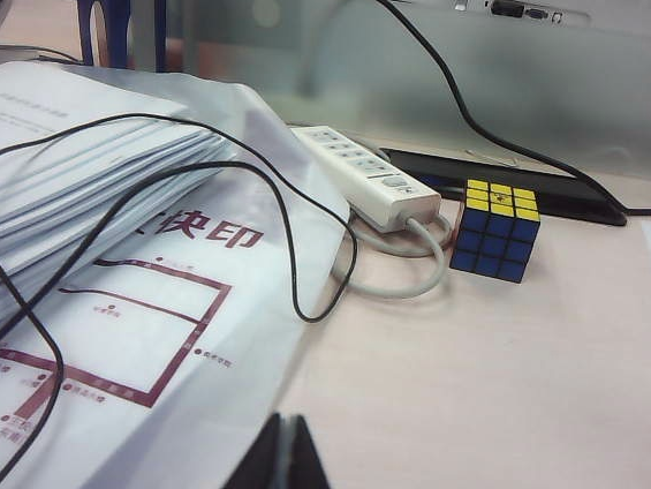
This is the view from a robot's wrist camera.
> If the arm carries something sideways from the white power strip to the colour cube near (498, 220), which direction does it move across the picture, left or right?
right
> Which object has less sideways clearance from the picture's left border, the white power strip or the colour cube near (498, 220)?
the white power strip
